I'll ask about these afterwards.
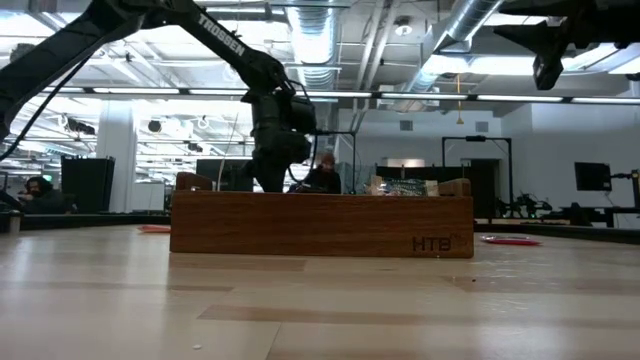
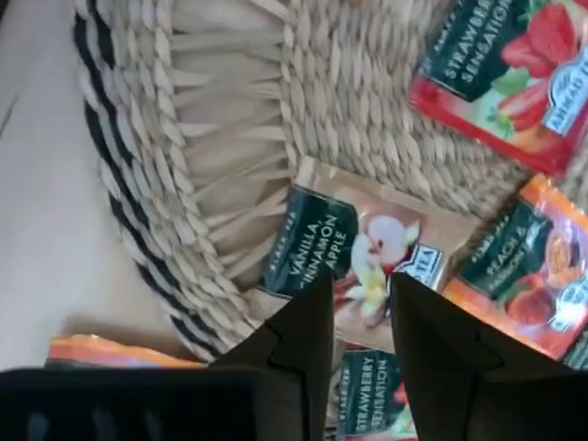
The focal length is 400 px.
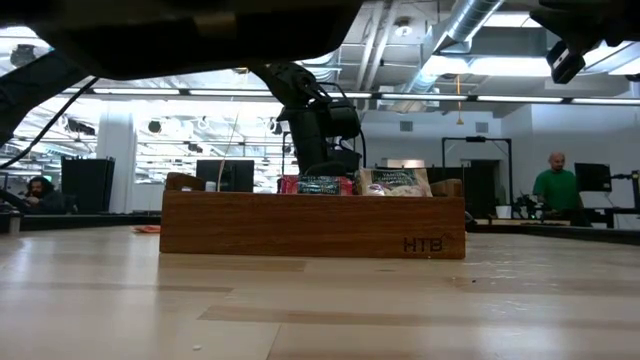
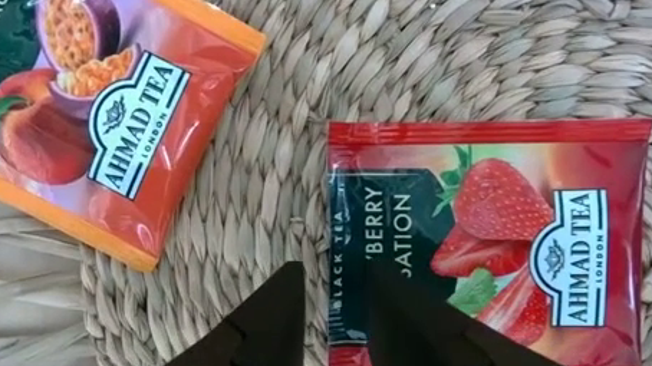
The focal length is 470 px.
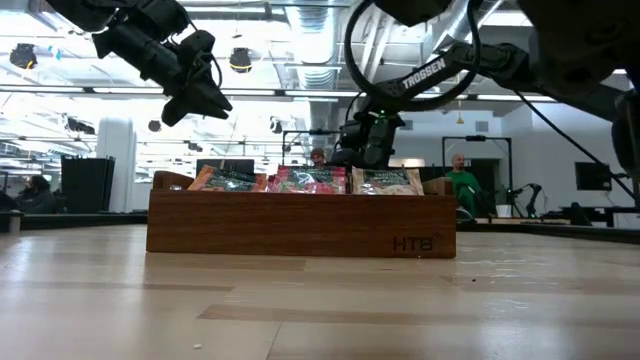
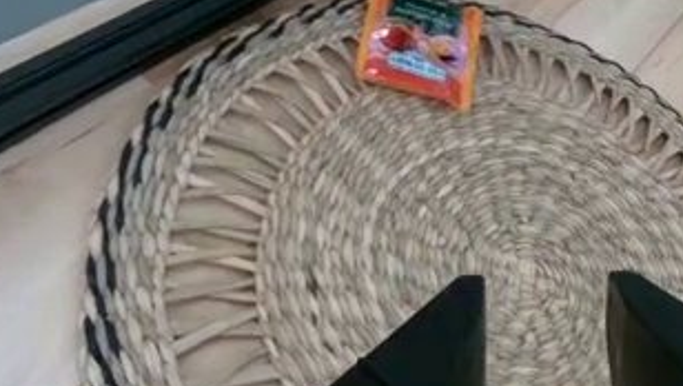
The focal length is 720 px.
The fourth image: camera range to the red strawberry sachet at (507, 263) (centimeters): 11.3
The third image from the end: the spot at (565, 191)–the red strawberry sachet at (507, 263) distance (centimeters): 2.2
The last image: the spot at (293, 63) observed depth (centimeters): 38.0
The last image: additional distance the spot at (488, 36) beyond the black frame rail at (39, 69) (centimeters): 10.1
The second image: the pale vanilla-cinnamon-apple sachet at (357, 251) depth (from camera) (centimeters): 15.2
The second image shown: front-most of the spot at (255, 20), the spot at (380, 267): spot at (255, 20)
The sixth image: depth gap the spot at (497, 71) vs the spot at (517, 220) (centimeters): 5.6
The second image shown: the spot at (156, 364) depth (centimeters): 15.8
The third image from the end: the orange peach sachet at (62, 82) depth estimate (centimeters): 10.6
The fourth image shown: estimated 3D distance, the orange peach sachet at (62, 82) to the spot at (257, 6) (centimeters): 5.0
